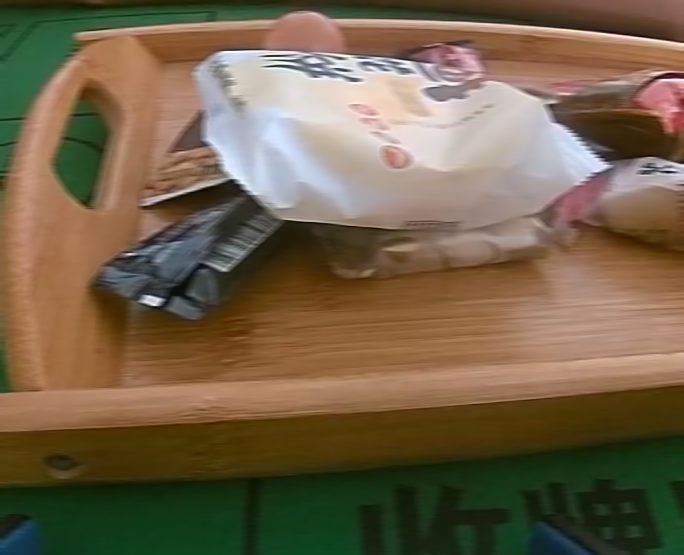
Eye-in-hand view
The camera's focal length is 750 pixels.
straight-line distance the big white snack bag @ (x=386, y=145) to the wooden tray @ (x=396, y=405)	2.6 inches
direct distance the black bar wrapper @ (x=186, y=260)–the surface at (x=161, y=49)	7.4 inches
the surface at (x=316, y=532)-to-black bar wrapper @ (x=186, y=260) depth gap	1.3 inches
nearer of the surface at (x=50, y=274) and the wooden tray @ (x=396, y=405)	the wooden tray @ (x=396, y=405)
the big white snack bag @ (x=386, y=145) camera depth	7.1 inches
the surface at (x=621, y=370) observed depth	6.4 inches
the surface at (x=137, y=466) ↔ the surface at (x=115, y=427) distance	0.6 inches
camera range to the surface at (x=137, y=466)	6.0 inches
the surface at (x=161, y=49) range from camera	13.3 inches
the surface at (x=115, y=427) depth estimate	5.6 inches
